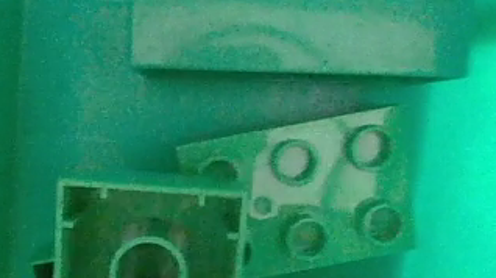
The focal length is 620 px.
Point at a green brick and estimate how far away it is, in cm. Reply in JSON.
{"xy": [325, 180], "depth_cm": 12.8}
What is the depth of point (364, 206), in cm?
12.8
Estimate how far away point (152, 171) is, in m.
0.144
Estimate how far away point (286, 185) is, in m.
0.128
